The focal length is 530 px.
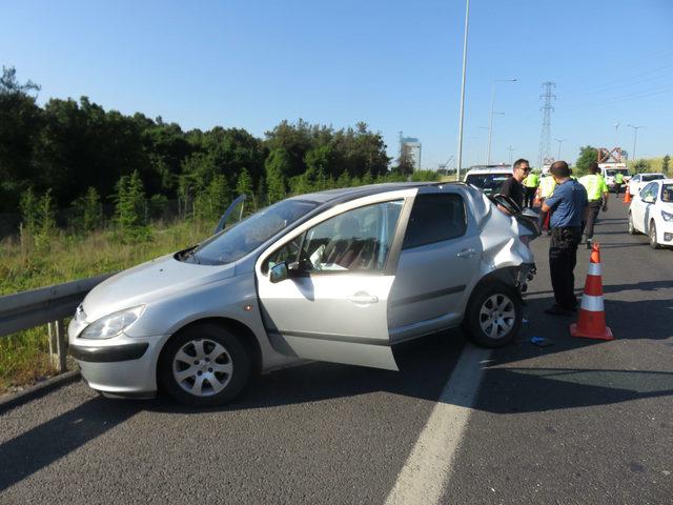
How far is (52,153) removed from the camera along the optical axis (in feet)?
117

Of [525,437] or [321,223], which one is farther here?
[321,223]

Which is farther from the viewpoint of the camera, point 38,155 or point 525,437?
point 38,155

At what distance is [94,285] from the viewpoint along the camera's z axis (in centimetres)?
495

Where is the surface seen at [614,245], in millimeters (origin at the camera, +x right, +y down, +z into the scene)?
(6483, -159, 12367)

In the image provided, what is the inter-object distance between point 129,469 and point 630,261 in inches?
382

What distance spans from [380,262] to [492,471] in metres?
1.70

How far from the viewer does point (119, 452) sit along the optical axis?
10.8 ft

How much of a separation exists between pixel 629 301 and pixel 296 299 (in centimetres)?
509

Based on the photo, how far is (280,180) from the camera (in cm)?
2823

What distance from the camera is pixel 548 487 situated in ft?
9.31

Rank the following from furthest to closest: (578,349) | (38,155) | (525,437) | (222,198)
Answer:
1. (38,155)
2. (222,198)
3. (578,349)
4. (525,437)

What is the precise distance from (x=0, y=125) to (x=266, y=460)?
120 ft

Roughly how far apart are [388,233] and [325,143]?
218ft

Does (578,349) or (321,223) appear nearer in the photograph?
(321,223)

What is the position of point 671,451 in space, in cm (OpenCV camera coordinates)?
(202, 120, 319)

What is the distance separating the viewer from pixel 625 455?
10.4ft

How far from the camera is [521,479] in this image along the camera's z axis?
9.59 ft

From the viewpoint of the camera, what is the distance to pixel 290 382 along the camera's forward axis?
4.35 metres

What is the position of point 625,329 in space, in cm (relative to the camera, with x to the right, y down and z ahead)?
(308, 83, 567)

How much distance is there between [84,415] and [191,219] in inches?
557

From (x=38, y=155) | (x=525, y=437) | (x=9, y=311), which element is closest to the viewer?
(x=525, y=437)

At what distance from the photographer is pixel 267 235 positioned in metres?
4.37
